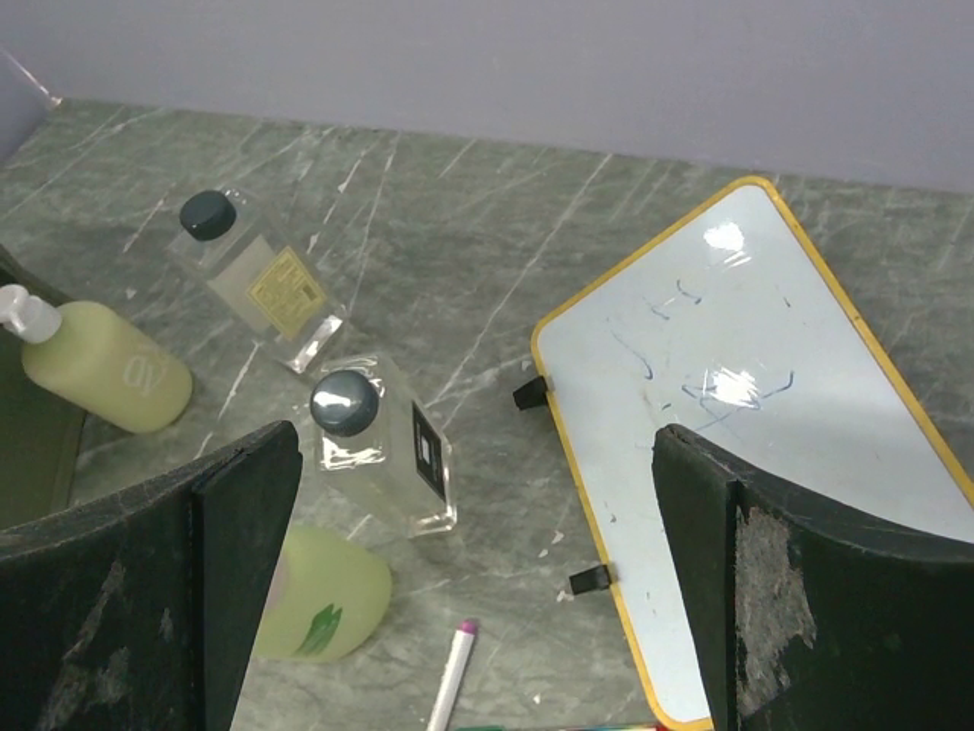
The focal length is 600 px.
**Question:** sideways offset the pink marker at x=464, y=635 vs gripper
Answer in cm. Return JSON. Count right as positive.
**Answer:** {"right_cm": -2.0}

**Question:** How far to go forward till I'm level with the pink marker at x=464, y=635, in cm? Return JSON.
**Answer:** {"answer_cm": 3.4}

